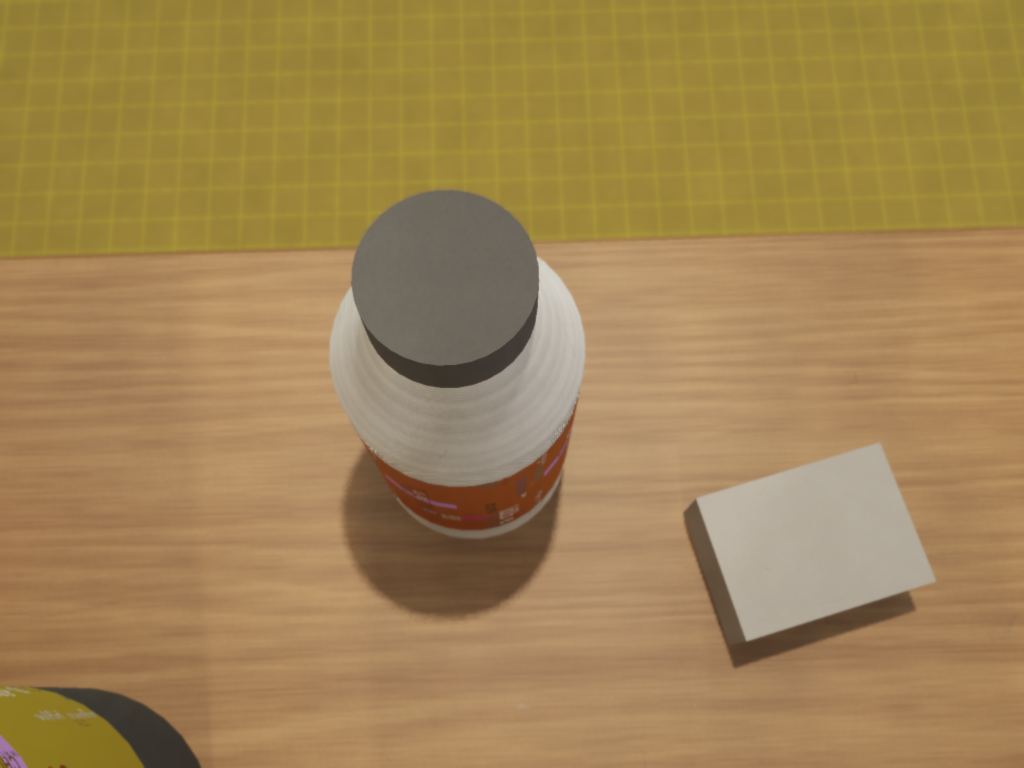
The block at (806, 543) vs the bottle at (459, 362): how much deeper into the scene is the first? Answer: Depth difference is 94mm.
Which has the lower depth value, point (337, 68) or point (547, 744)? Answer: Point (547, 744) sits closer.
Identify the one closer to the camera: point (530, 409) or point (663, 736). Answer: The closer one is point (530, 409).
